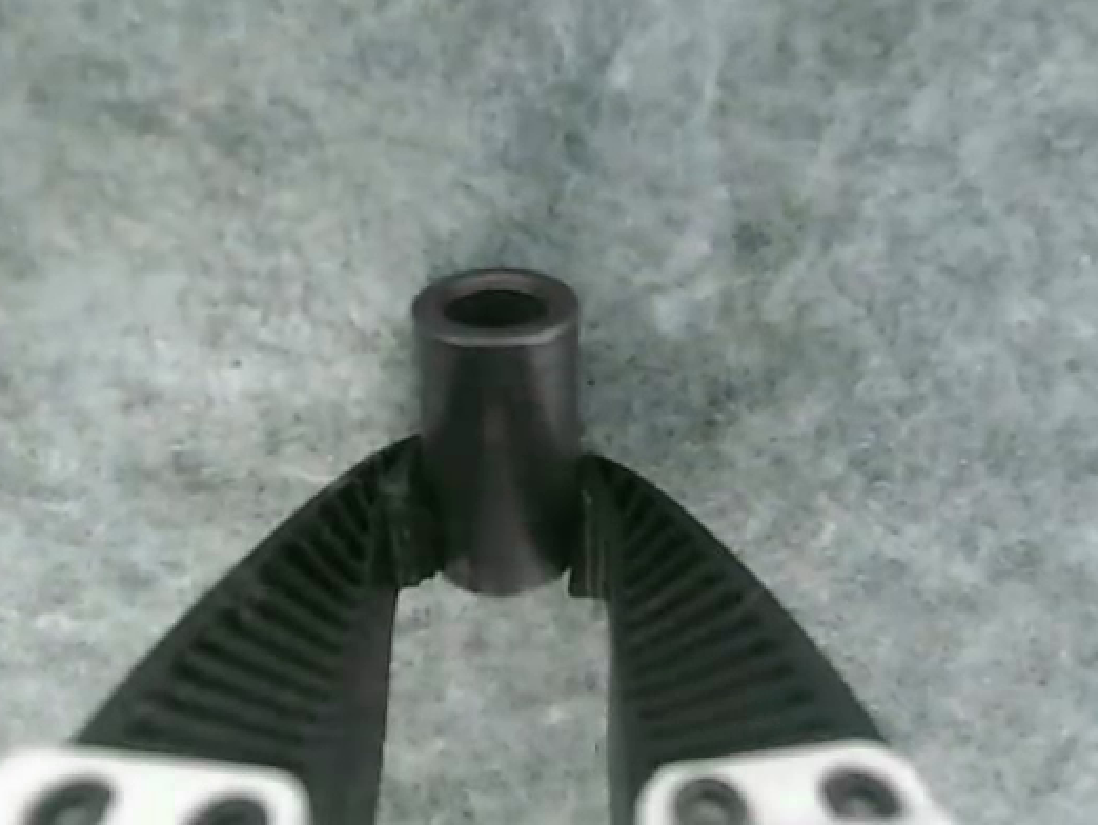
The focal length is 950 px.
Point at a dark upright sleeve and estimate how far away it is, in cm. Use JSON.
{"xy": [495, 415], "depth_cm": 10.4}
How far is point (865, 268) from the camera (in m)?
0.12
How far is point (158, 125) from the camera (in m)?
0.11
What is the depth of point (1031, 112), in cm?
11.3
